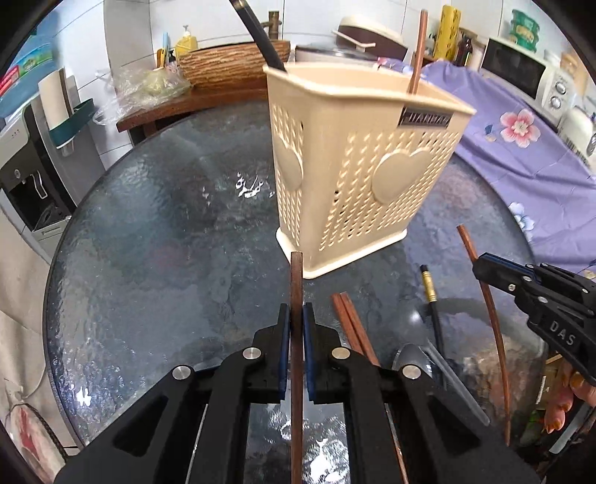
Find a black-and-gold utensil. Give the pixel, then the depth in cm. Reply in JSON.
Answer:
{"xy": [432, 309], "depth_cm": 18.6}

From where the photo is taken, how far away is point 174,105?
19.88 inches

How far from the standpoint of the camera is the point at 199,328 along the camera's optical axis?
0.170 meters

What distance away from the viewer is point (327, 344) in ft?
0.283

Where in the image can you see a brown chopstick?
(419, 51)

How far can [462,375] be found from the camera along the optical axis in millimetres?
147

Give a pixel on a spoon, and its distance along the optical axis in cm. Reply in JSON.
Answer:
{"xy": [414, 357], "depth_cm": 16.2}

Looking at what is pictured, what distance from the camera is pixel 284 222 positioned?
196 mm

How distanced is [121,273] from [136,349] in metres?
0.088

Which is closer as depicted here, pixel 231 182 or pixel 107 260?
pixel 107 260

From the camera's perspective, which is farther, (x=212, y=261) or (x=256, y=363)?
(x=212, y=261)

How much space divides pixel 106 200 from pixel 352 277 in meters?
0.367

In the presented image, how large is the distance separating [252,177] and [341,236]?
0.542 feet

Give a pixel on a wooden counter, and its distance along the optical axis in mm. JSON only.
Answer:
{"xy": [214, 96], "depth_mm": 518}

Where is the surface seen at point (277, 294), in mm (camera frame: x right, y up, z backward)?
(-17, -37, -193)

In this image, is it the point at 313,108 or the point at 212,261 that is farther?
the point at 212,261

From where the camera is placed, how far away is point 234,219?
0.240 metres

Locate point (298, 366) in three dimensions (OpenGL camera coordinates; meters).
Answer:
(0.001, -0.067, -0.120)

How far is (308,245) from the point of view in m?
0.166

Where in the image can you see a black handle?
(257, 33)

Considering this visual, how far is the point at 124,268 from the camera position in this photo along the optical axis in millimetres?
196

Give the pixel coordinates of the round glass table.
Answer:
[156, 231]

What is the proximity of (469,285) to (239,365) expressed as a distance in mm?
253
